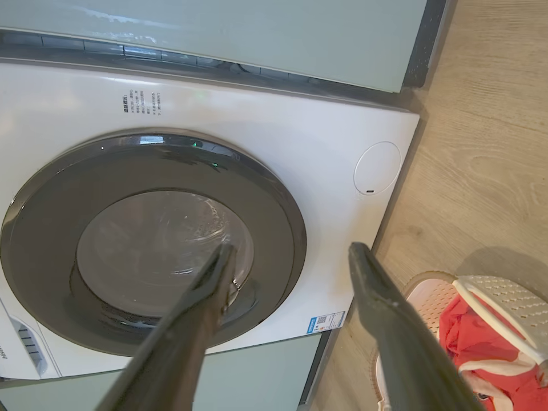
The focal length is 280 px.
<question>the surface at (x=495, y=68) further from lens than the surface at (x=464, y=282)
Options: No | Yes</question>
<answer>Yes</answer>
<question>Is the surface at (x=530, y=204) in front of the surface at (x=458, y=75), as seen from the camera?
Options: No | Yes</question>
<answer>Yes</answer>
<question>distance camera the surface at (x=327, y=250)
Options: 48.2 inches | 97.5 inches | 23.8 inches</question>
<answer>23.8 inches</answer>
